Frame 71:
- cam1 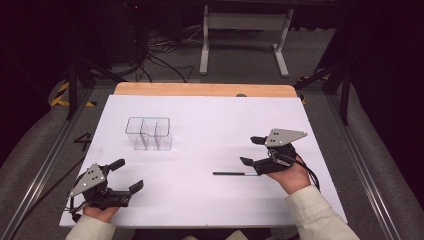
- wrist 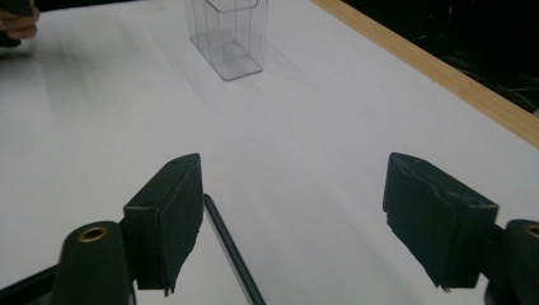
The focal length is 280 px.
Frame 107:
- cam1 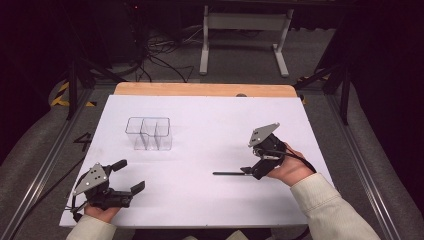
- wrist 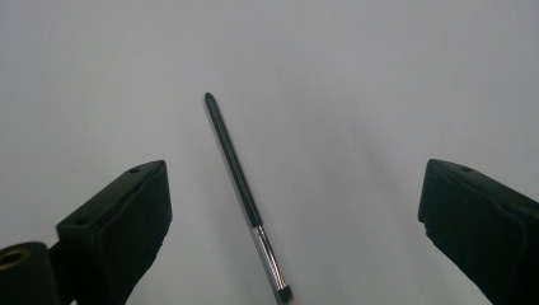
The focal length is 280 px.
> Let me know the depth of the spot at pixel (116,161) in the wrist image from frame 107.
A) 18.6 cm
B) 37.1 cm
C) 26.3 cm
A)
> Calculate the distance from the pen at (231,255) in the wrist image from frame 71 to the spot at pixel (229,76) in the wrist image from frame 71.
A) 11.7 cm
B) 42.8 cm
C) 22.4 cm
C)
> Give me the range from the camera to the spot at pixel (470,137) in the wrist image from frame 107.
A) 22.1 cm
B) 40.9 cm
A)
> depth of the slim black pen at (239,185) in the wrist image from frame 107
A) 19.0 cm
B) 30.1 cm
A)
